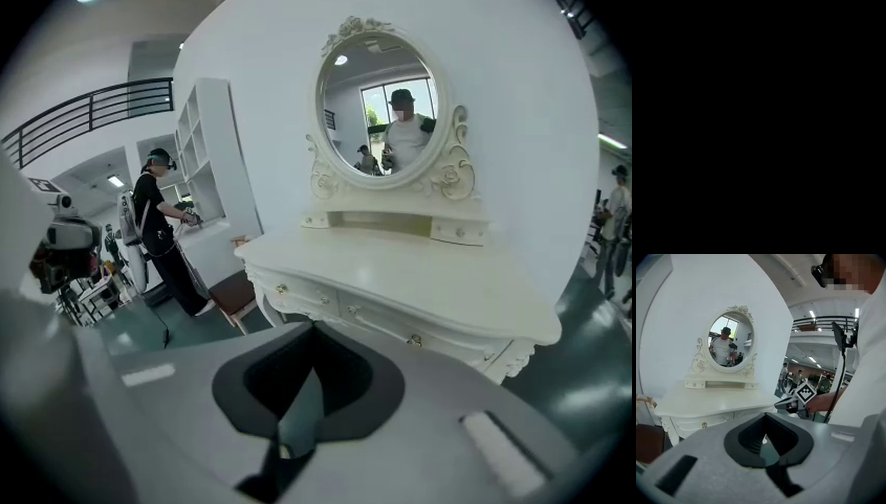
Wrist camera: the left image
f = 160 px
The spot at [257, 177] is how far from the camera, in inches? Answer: 40.5
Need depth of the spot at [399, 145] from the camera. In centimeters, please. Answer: 46.3
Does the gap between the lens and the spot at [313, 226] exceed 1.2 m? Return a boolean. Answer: False
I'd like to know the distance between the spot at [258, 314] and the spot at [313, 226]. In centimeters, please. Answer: 98.8
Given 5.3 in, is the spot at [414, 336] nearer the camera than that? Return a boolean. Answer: False
